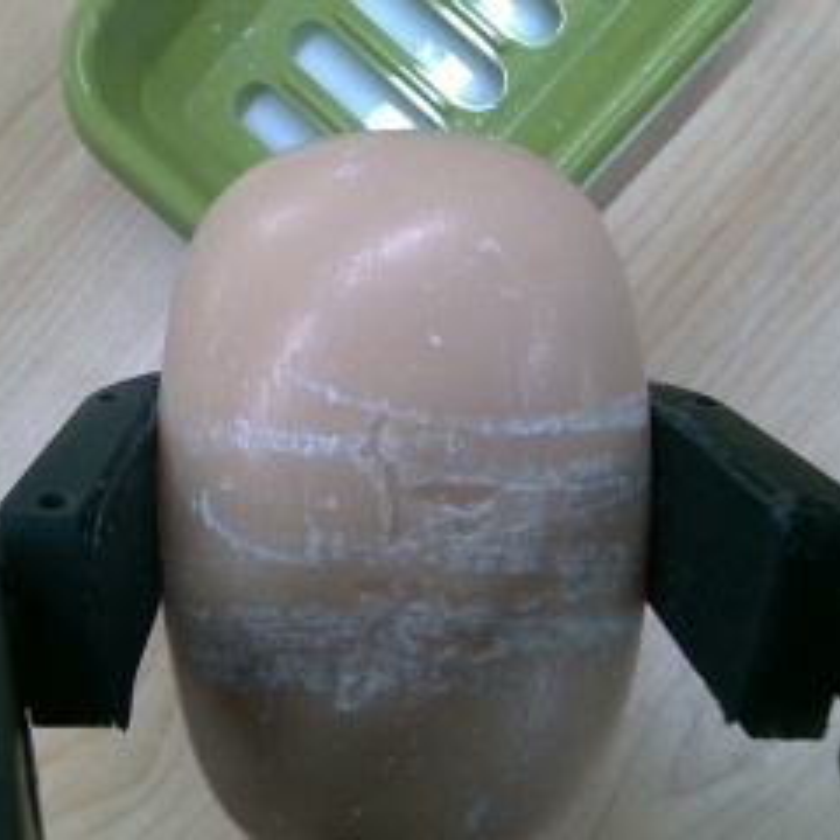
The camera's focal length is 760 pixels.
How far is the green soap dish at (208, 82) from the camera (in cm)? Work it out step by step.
Actual size ≈ 12.6 cm
Edges: (75, 119), (677, 119)
Apparent size = 677 - 75 = 602 px
Distance from the camera = focal length * actual size / apparent size = 760 * 12.6 / 602 = 15.9 cm
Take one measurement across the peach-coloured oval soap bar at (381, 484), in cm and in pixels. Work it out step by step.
Actual size ≈ 4.8 cm
Edges: (162, 484), (645, 484)
Apparent size = 645 - 162 = 483 px
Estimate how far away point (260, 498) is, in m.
0.070
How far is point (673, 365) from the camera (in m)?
0.168
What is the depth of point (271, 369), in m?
0.069
